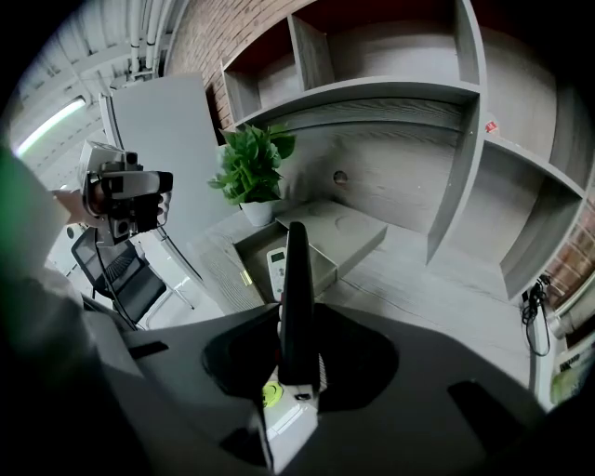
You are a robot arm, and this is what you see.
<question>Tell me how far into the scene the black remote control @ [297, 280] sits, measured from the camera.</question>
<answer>It's 11 cm away.</answer>
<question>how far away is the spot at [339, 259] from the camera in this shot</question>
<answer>The camera is 25 cm from the spot at [339, 259].</answer>
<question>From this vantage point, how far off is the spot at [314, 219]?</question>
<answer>It's 36 cm away.</answer>
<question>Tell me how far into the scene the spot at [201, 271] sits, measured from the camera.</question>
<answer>Roughly 34 cm.</answer>
